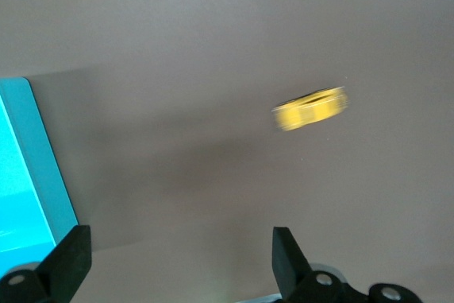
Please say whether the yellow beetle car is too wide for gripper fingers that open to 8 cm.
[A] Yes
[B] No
[B] No
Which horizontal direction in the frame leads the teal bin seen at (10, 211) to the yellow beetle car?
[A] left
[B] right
[B] right
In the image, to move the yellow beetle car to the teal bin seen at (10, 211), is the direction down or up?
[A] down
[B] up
[A] down
